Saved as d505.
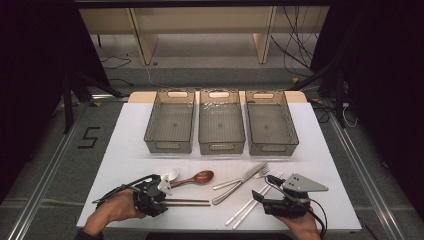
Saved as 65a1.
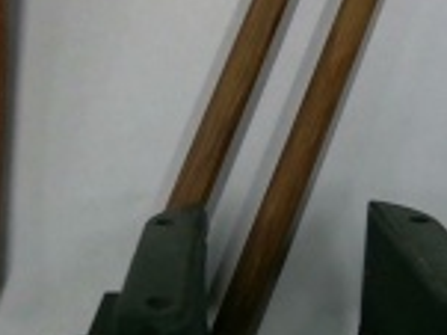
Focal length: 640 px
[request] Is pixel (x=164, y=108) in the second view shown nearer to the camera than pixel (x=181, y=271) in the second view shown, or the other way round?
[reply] pixel (x=181, y=271) in the second view shown
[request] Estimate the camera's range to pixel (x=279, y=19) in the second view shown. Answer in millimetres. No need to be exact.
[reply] 114mm
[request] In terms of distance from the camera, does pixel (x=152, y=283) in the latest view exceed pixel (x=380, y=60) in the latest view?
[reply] no
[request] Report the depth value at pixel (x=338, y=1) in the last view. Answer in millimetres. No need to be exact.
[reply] 114mm
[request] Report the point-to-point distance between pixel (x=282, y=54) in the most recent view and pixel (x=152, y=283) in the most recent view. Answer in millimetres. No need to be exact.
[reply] 55mm
